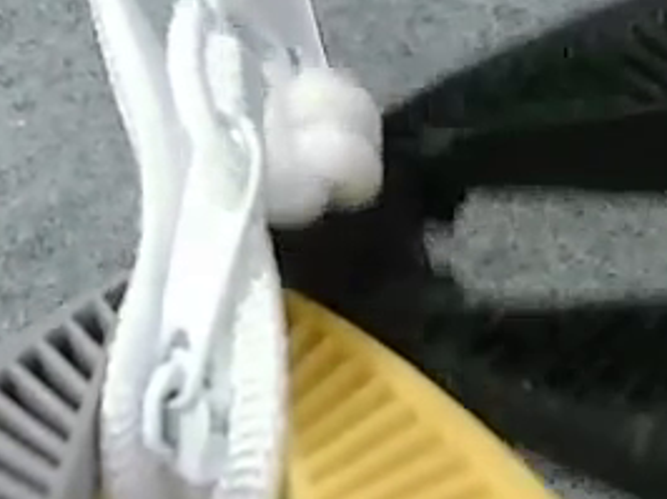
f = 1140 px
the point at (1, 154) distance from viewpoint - 14.5 inches.
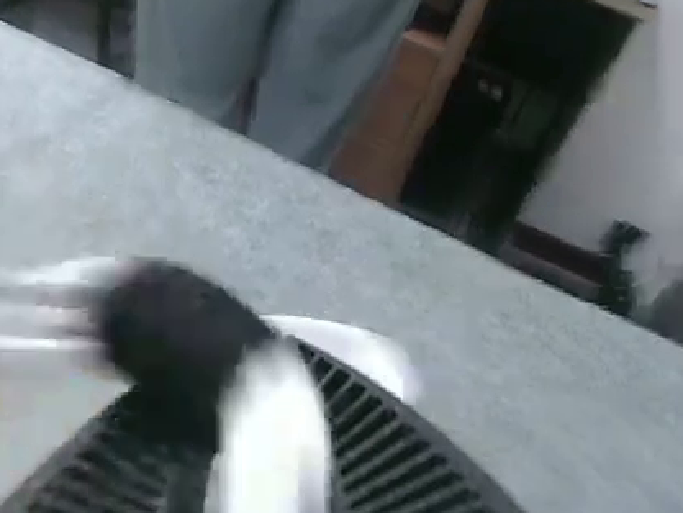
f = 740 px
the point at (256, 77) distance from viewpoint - 38.5 inches.
